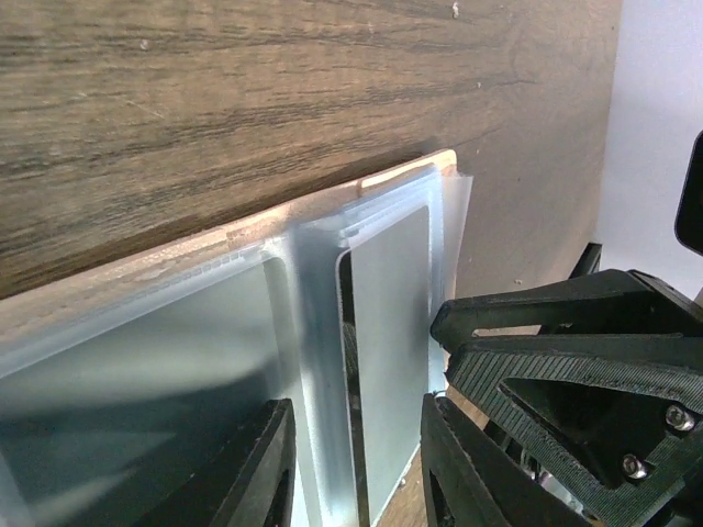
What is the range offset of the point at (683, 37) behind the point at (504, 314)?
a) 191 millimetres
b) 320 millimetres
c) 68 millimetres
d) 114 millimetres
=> b)
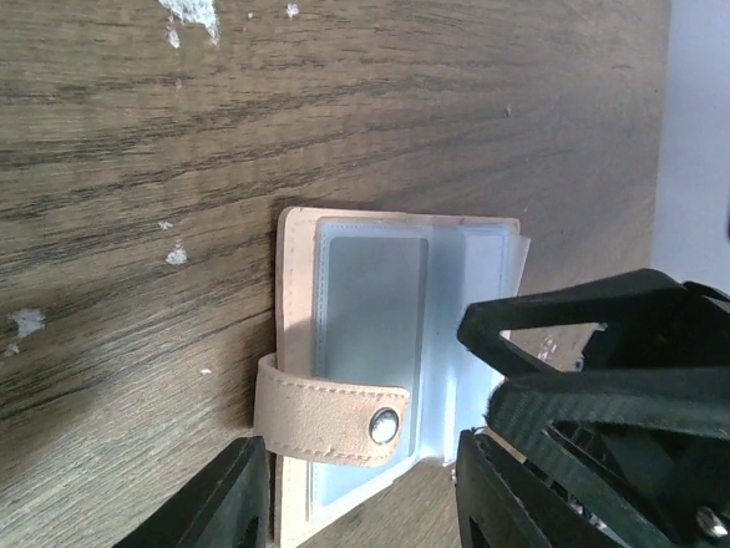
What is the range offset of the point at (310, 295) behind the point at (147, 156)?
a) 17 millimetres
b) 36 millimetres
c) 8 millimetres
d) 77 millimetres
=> b)
